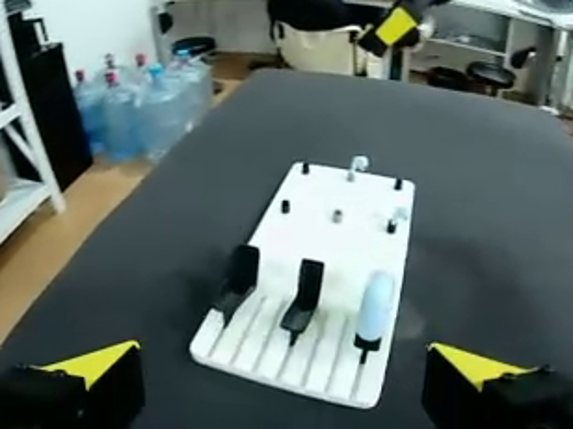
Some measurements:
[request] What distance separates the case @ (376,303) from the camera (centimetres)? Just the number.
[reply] 27.2
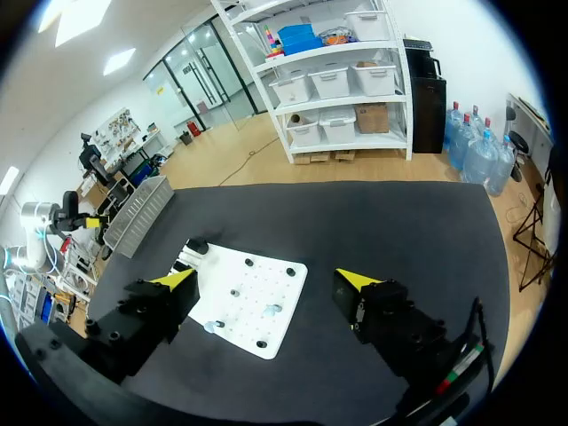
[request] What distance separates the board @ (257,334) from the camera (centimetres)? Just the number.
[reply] 22.9
